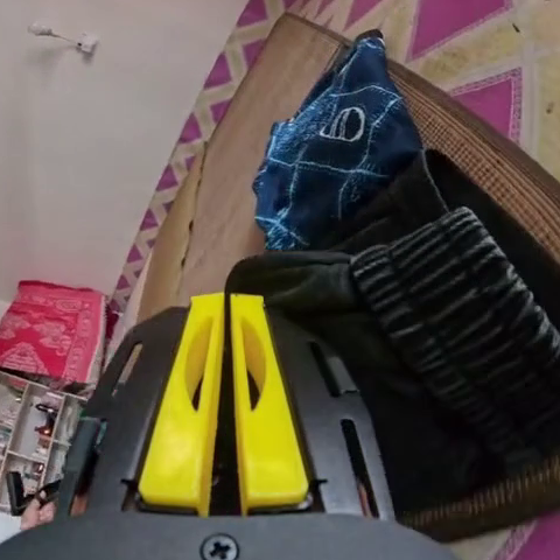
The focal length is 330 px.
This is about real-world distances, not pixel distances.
The vector from pixel <278, 137> to pixel <140, 109> has a length of 6.3 ft.
The depth of pixel <83, 146> is 7.0 ft.
From the look of it, pixel <363, 114> is 1.4 ft from the camera.
Measured from the camera, pixel <119, 235> is 9.1 ft away.
Measured in 3D, the distance from pixel <83, 146> to pixel <363, 114> is 8.1 ft.
The z-distance from the camera to pixel <278, 137> is 2.1 ft.
Of pixel <78, 292> and pixel <4, 336>, the more distant from the viewpoint is pixel <78, 292>.
